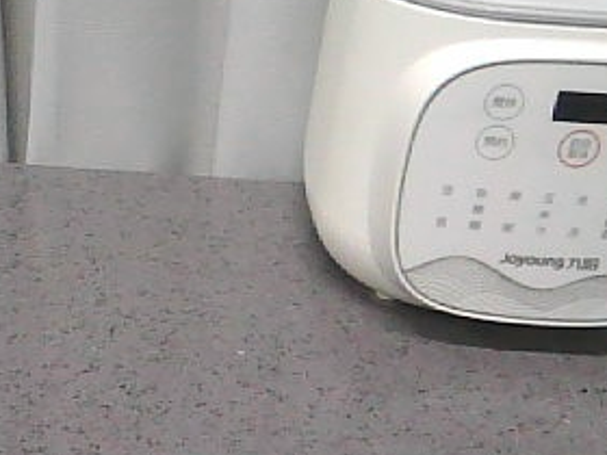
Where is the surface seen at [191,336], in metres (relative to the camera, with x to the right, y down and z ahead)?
(-0.056, 0.055, 0.537)

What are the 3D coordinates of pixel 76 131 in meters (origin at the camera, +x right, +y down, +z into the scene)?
(-0.146, -0.063, 0.686)

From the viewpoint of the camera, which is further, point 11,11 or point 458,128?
point 11,11

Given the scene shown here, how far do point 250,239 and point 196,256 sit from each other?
0.040 m

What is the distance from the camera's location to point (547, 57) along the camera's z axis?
19.12 inches

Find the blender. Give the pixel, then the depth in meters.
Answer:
[545,118], 0.498 meters

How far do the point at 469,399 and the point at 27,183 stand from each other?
1.028 ft

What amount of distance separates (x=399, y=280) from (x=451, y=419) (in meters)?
0.072

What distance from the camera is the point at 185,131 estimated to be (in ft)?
2.304

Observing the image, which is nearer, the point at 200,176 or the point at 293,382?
the point at 293,382

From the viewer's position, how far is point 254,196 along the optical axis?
2.248 feet

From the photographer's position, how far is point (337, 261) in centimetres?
58.8

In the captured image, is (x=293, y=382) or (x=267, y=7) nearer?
(x=293, y=382)

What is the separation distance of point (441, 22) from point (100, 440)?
237 mm

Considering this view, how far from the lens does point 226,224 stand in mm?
647

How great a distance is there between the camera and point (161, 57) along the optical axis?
67.4cm

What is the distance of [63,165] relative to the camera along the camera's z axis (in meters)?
0.695

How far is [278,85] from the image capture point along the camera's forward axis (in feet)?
2.221
